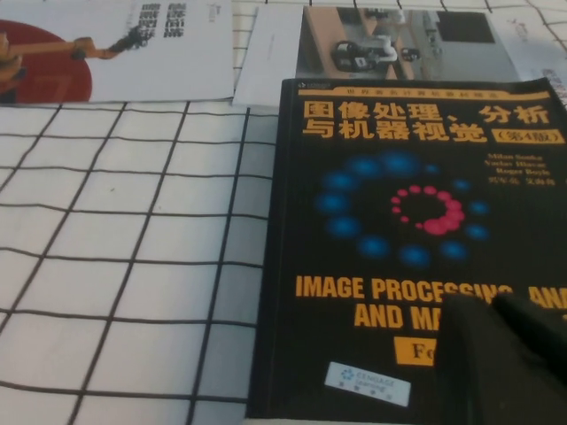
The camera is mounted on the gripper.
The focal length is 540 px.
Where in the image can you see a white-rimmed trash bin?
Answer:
No white-rimmed trash bin visible.
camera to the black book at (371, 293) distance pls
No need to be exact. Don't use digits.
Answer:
Twenty-four centimetres.
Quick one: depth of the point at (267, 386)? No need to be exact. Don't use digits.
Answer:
Twenty-one centimetres.
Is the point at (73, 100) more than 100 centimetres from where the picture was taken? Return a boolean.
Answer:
False
